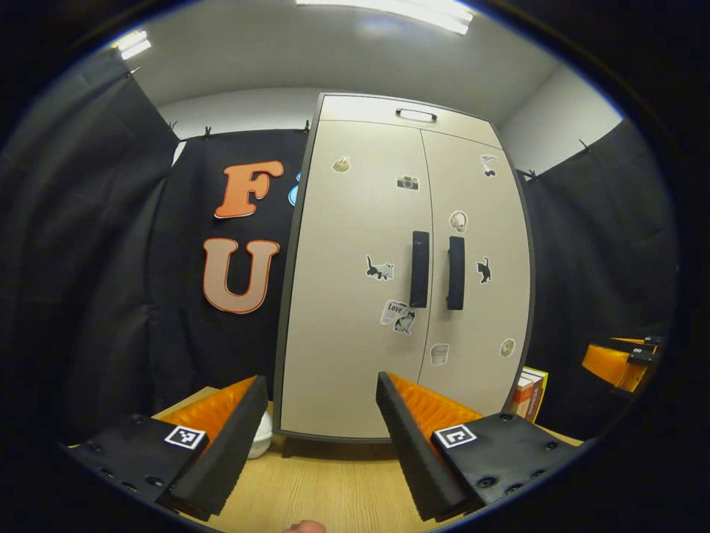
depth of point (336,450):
45 cm
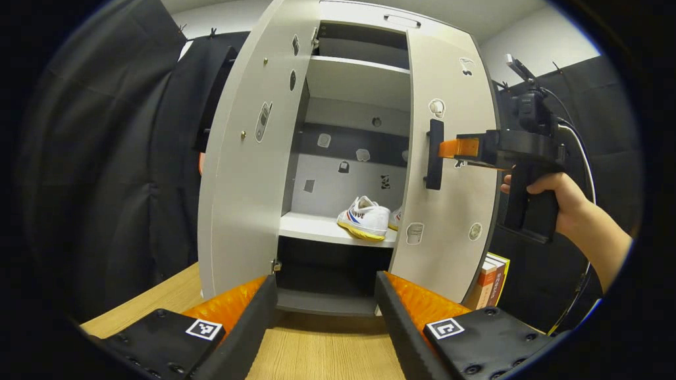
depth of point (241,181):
17 cm
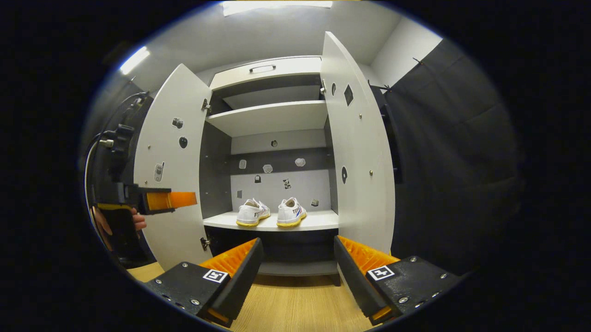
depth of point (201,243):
40 cm
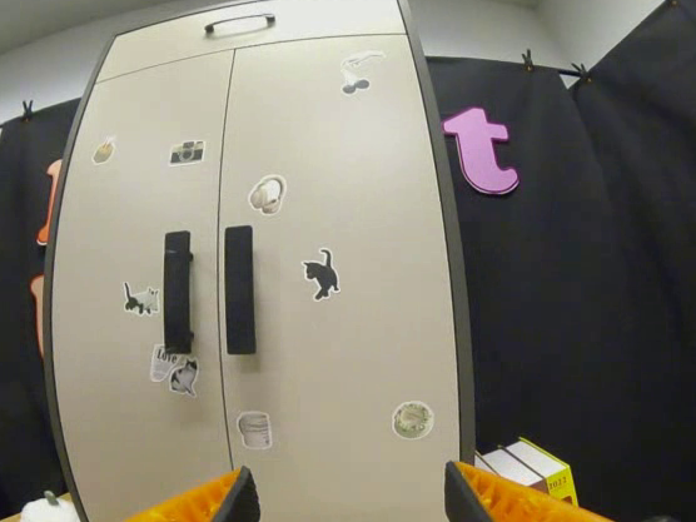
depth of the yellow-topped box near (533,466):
46 cm
